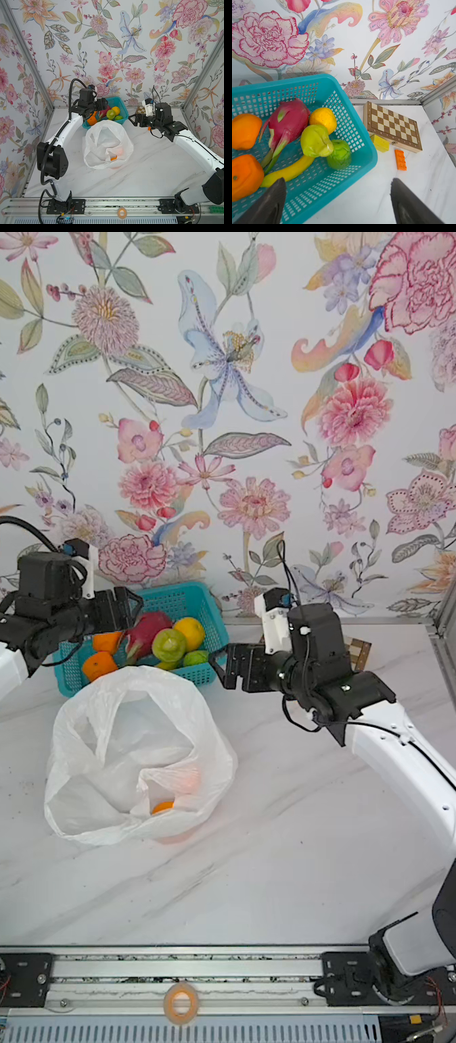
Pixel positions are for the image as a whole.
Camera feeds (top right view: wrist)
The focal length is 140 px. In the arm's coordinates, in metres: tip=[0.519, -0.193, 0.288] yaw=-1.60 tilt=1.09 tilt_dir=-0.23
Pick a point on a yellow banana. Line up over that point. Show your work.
Yellow banana: pixel (289, 170)
Where the gripper would land: (294, 200)
Error right in the image ≈ -0.019 m
Error up in the image ≈ 0.054 m
Image right, in the arm's axes = (cos(yaw), sin(yaw)) = (cos(-1.60), sin(-1.60)) = (-0.029, -1.000)
Image up, in the arm's axes = (-sin(yaw), cos(yaw)) = (1.000, -0.029)
Move = error right × image right + error up × image up = -0.019 × (-0.029, -1.000) + 0.054 × (1.000, -0.029) = (0.055, 0.017) m
Target = tip + move = (0.519, -0.193) + (0.055, 0.017) = (0.574, -0.176) m
Distance to move = √(0.055² + 0.017²) = 0.058 m
Lined up already (within 0.02 m)? 0.058 ≥ 0.02, so no
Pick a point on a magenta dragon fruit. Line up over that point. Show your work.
Magenta dragon fruit: pixel (289, 120)
Where the gripper would land: (294, 200)
Error right in the image ≈ -0.040 m
Error up in the image ≈ 0.144 m
Image right, in the arm's axes = (cos(yaw), sin(yaw)) = (cos(-1.60), sin(-1.60)) = (-0.029, -1.000)
Image up, in the arm's axes = (-sin(yaw), cos(yaw)) = (1.000, -0.029)
Move = error right × image right + error up × image up = -0.040 × (-0.029, -1.000) + 0.144 × (1.000, -0.029) = (0.145, 0.036) m
Target = tip + move = (0.519, -0.193) + (0.145, 0.036) = (0.664, -0.157) m
Distance to move = √(0.145² + 0.036²) = 0.149 m
Lined up already (within 0.02 m)? 0.149 ≥ 0.02, so no
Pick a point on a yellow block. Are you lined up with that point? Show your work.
Yellow block: pixel (380, 143)
Where the gripper would land: (294, 200)
Error right in the image ≈ 0.251 m
Error up in the image ≈ 0.152 m
Image right, in the arm's axes = (cos(yaw), sin(yaw)) = (cos(-1.60), sin(-1.60)) = (-0.029, -1.000)
Image up, in the arm's axes = (-sin(yaw), cos(yaw)) = (1.000, -0.029)
Move = error right × image right + error up × image up = 0.251 × (-0.029, -1.000) + 0.152 × (1.000, -0.029) = (0.145, -0.255) m
Target = tip + move = (0.519, -0.193) + (0.145, -0.255) = (0.664, -0.448) m
Distance to move = √(0.145² + (-0.255)²) = 0.293 m
Lined up (within 0.02 m)? 0.293 ≥ 0.02, so no
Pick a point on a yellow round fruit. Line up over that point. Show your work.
Yellow round fruit: pixel (323, 119)
Where the gripper would land: (294, 200)
Error right in the image ≈ 0.040 m
Error up in the image ≈ 0.165 m
Image right, in the arm's axes = (cos(yaw), sin(yaw)) = (cos(-1.60), sin(-1.60)) = (-0.029, -1.000)
Image up, in the arm's axes = (-sin(yaw), cos(yaw)) = (1.000, -0.029)
Move = error right × image right + error up × image up = 0.040 × (-0.029, -1.000) + 0.165 × (1.000, -0.029) = (0.164, -0.045) m
Target = tip + move = (0.519, -0.193) + (0.164, -0.045) = (0.683, -0.238) m
Distance to move = √(0.164² + (-0.045)²) = 0.170 m
Lined up already (within 0.02 m)? 0.170 ≥ 0.02, so no
